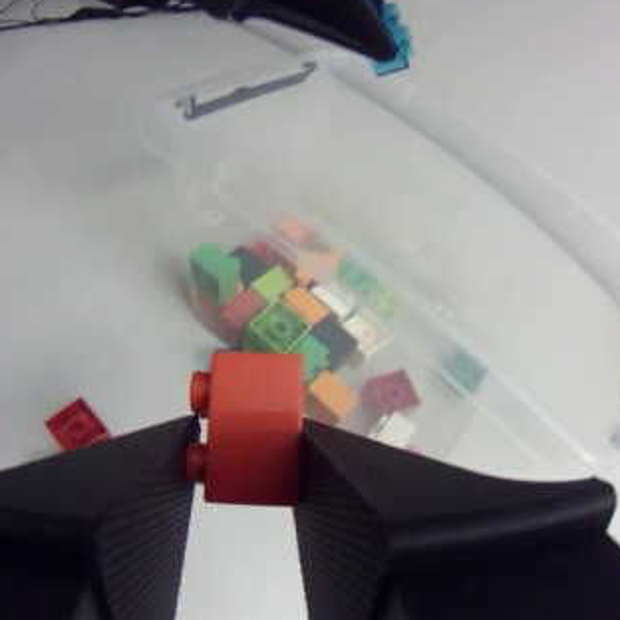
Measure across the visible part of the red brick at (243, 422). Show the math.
Physical size ≈ 3.3 cm
Edges: (239, 503), (248, 352)
Size in the image = √((248 − 239)² + (503 − 352)²) = 151 px
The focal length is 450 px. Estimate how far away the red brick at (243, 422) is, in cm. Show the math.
Distance = focal length × physical size ÷ size in the image = 450 × 3.3 ÷ 151 = 9.8 cm
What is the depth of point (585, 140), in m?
0.410
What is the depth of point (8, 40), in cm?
66.6
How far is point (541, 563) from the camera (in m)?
0.038
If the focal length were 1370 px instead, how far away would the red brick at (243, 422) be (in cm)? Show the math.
Distance = focal length × physical size ÷ size in the image = 1370 × 3.3 ÷ 151 = 29.9 cm
